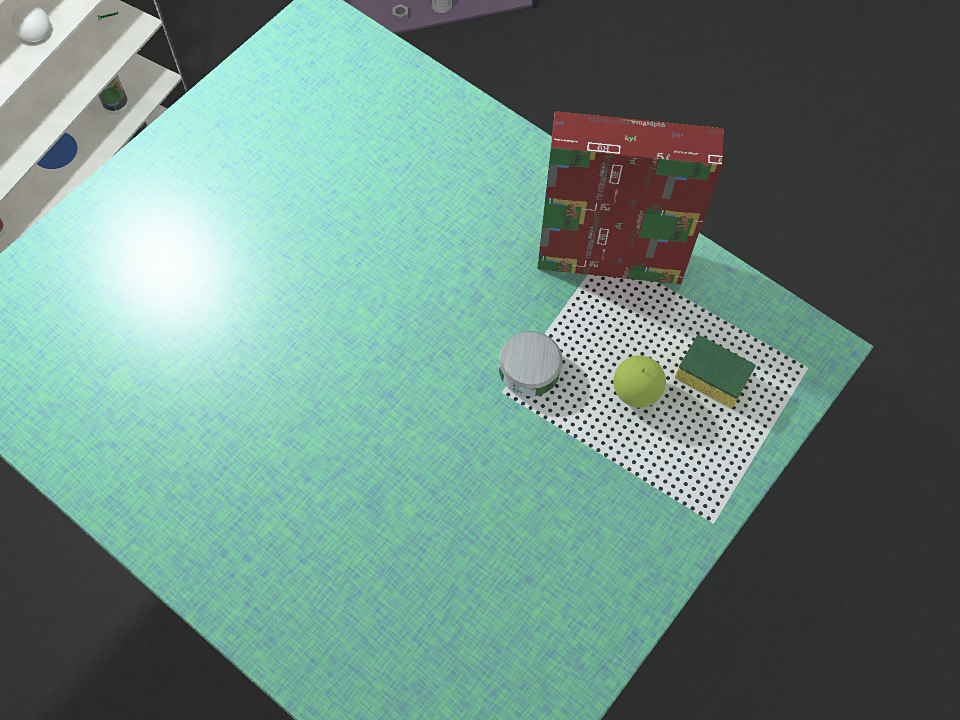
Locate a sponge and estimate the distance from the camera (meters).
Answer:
(714, 371), 1.485 meters

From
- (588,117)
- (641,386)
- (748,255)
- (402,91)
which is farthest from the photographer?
(748,255)

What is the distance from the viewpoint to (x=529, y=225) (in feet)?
5.34

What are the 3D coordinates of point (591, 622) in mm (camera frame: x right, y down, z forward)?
(137, 324, 1381)

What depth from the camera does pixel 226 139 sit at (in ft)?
5.54

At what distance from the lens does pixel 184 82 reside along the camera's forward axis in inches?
100.81

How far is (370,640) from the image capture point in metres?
1.37

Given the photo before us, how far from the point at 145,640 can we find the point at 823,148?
189.1cm

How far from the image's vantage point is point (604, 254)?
1538 millimetres

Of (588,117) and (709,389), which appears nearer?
(588,117)

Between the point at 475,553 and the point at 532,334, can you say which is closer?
the point at 475,553

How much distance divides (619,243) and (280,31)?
26.70 inches

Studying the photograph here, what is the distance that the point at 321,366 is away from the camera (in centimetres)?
152.7

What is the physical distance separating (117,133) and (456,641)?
1592mm

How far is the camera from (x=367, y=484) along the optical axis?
1455mm

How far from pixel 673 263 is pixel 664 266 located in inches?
0.59

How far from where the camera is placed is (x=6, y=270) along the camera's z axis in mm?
1587

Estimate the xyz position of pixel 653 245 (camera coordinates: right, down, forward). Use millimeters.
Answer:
(233, -154, 1502)
